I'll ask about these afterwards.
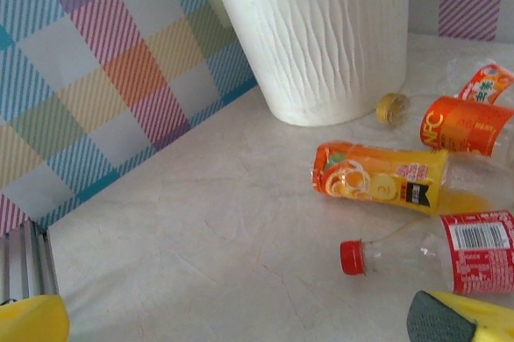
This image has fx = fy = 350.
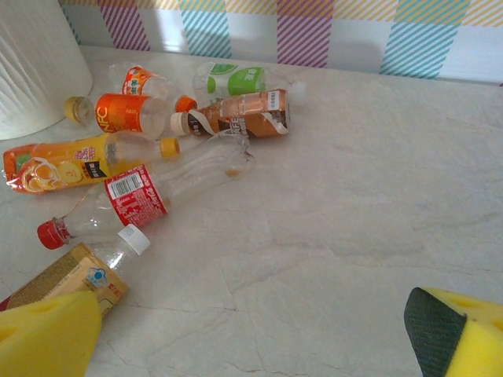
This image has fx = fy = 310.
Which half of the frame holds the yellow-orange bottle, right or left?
Left.
